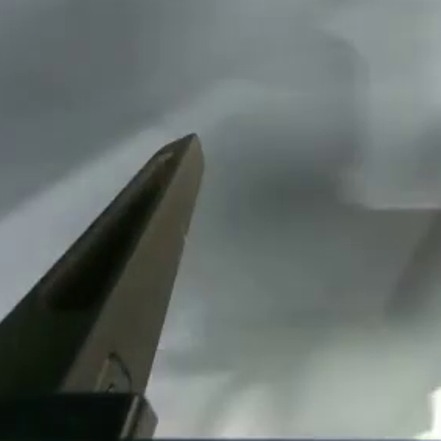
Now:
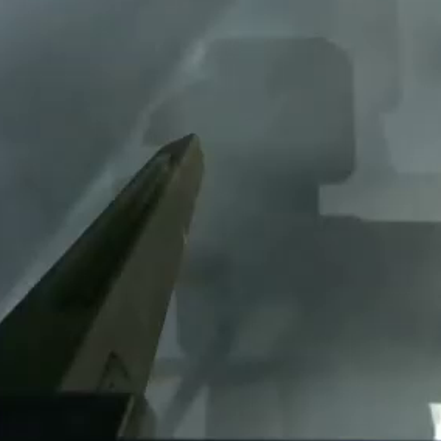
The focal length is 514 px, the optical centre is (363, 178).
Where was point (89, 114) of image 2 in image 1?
[248, 20]
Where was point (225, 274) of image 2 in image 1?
[320, 210]
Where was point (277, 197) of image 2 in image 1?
[391, 161]
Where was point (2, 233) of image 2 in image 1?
[129, 93]
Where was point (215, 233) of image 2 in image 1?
[323, 170]
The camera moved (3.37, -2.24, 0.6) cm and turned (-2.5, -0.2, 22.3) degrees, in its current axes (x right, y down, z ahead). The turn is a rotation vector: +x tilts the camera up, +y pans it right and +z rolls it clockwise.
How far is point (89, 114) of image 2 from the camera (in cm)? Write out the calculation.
In image 1: (248, 20)
Lens distortion: small
Corrected for the turn = (248, 20) rotated by (2.5, 0.2, -22.3) degrees = (192, 52)
Disparity in x = 192 - 89 = 103 px
Pixels from centre = 192 - 363 = -171 px
Depth = (focal length × move right - pixels from centre × move ahead) / disparity = (514 × 3.37 - (-171) × 0.6) / 103 = (1732.18 - (-102.6)) / 103 = 1834.78 / 103 = 17.8 cm
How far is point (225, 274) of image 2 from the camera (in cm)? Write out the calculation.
In image 1: (320, 210)
Lens distortion: small
Corrected for the turn = (320, 210) rotated by (2.5, 0.2, -22.3) degrees = (333, 202)
Disparity in x = 333 - 225 = 108 px
Pixels from centre = 333 - 363 = -30 px
Depth = (focal length × move right - pixels from centre × move ahead) / disparity = (514 × 3.37 - (-30) × 0.6) / 108 = (1732.18 - (-18)) / 108 = 1750.18 / 108 = 16.2 cm
